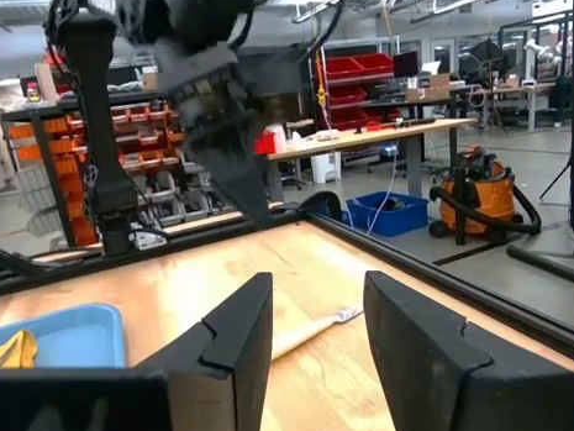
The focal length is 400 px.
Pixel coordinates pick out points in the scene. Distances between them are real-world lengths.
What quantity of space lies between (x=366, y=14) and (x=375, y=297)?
5548 millimetres

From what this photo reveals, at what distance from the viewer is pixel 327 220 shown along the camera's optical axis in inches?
30.65

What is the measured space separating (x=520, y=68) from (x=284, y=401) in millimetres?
5761

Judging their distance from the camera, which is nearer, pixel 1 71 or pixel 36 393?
pixel 36 393

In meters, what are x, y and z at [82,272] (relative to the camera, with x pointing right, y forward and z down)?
(-0.359, 0.688, 0.100)

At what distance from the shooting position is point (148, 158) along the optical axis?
2212 mm

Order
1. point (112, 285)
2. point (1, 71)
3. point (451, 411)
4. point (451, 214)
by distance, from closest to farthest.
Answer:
point (451, 411) → point (112, 285) → point (451, 214) → point (1, 71)

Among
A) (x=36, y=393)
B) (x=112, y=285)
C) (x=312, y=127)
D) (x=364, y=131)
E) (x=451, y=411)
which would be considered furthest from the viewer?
(x=312, y=127)

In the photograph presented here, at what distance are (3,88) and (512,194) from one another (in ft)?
17.825

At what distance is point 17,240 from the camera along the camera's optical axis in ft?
10.151

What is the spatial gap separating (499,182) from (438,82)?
4.912 ft

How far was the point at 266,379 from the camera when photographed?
93 millimetres

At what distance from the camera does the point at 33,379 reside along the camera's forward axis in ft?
0.113

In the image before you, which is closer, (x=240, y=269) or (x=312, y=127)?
(x=240, y=269)

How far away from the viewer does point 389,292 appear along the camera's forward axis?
0.296ft

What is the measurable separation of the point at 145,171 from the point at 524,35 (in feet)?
16.341

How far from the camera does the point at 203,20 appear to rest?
1.052ft

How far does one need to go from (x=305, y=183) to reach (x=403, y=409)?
4.193 meters

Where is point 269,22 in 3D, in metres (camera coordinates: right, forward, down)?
(-0.202, 4.594, -2.216)

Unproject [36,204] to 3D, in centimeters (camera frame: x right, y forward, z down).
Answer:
(-146.9, 229.4, -6.5)

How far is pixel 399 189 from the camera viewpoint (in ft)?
11.626

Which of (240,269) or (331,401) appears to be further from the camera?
(240,269)

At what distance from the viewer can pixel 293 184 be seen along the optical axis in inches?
168.19
